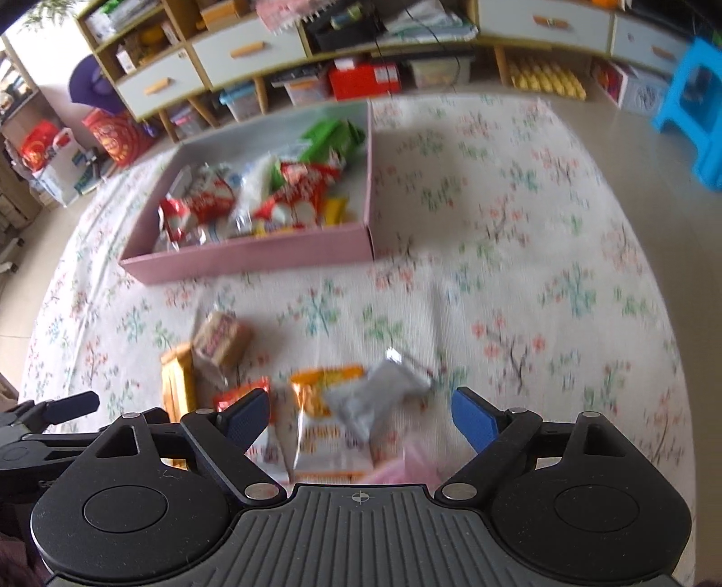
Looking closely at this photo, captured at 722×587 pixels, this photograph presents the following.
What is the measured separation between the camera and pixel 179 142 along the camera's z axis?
113.4cm

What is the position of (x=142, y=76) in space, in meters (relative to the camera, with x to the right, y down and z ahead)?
(-0.803, -0.856, 0.804)

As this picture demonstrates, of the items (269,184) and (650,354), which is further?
(269,184)

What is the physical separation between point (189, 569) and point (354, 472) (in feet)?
0.548

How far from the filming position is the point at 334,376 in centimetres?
22.1

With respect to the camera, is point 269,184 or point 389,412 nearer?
point 389,412

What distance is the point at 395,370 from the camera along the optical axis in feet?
0.714

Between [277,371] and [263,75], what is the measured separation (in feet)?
3.737

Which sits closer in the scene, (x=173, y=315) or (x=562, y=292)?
(x=562, y=292)

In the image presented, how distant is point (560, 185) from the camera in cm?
26.7

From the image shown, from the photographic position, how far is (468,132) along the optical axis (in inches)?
12.77

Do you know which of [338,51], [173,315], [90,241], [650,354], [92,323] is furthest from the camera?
[338,51]

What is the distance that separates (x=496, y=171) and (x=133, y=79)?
1.316 m

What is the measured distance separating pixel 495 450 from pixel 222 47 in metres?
1.229

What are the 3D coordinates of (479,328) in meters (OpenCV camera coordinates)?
(0.081, 0.011, 0.222)

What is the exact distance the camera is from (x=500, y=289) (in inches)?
9.14

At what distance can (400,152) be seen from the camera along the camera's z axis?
32.4 cm

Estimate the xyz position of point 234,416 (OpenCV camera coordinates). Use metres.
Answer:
(-0.039, 0.033, 0.095)

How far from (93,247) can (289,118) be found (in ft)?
1.123

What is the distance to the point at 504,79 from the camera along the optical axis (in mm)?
871

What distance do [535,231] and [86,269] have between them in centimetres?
54.3

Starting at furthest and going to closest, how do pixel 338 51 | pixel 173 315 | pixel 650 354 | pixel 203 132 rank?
pixel 203 132 → pixel 338 51 → pixel 173 315 → pixel 650 354

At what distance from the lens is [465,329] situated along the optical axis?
224 millimetres
